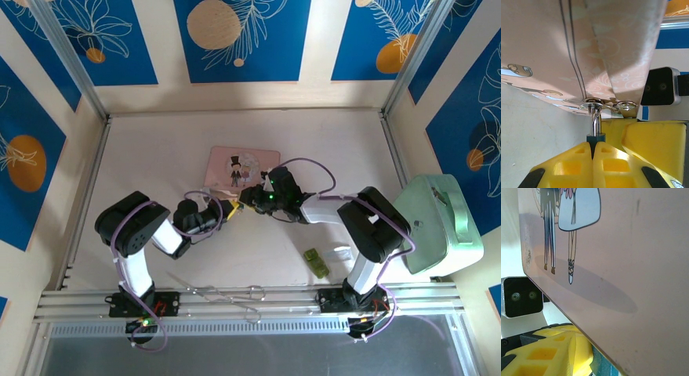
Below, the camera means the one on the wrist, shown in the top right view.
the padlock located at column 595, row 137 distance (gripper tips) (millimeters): 9
